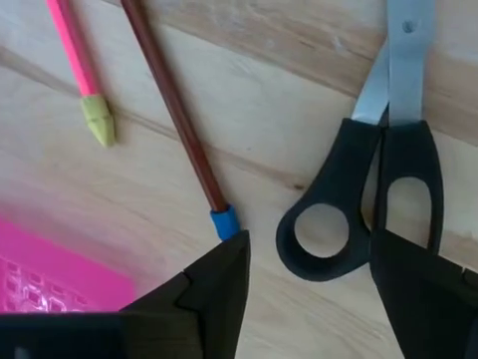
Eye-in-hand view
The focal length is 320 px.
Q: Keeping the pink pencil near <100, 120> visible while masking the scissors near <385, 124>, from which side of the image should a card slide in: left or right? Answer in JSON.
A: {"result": "right"}
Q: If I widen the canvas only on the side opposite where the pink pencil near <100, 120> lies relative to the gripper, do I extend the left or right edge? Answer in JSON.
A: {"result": "right"}
